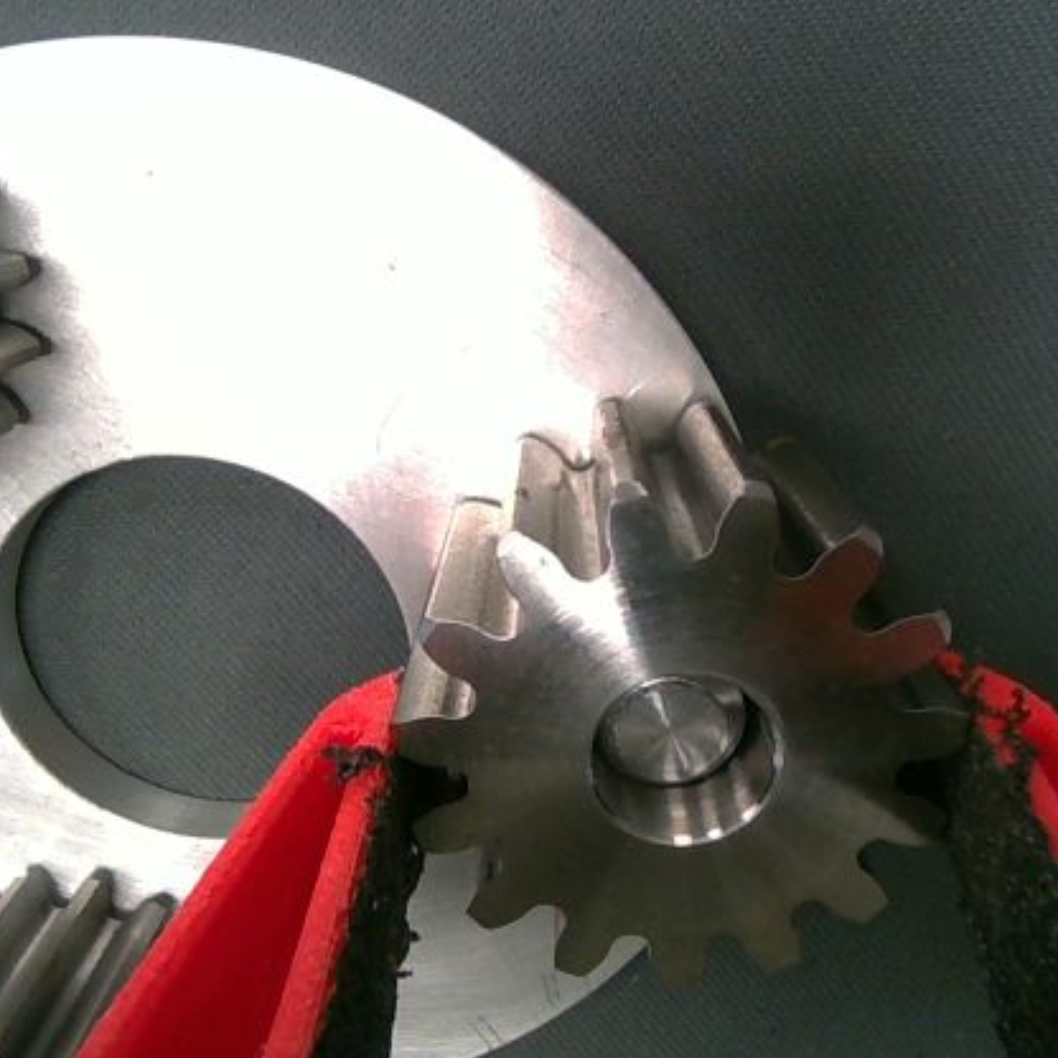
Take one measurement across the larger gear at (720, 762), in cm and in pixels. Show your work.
Actual size ≈ 4.8 cm
Edge pixels: (446, 548), (879, 886)
Size in pixels = √((879 − 446)² + (886 − 548)²) = 549 px
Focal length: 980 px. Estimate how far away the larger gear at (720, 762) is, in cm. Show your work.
Distance = focal length × actual size ÷ size in pixels = 980 × 4.8 ÷ 549 = 8.6 cm
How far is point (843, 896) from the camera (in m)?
0.08
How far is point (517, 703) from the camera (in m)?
0.08
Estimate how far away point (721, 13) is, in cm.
10.4
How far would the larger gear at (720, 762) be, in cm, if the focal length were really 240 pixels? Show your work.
Distance = focal length × actual size ÷ size in pixels = 240 × 4.8 ÷ 549 = 2.1 cm
